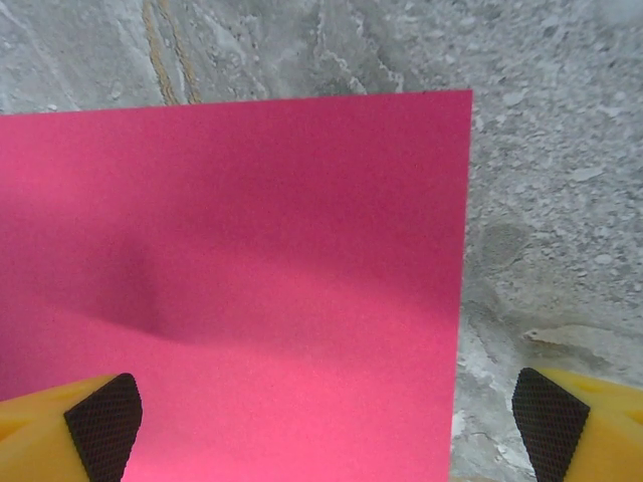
- The sheet at 252,251 is how far from the camera? Report lengths in mm.
- Approximately 98 mm
- please estimate depth for the table at 563,151
Report lengths in mm.
- Approximately 83 mm
- Can you see whether the spot at 188,202 or the spot at 24,441 is farther from the camera?
- The spot at 188,202
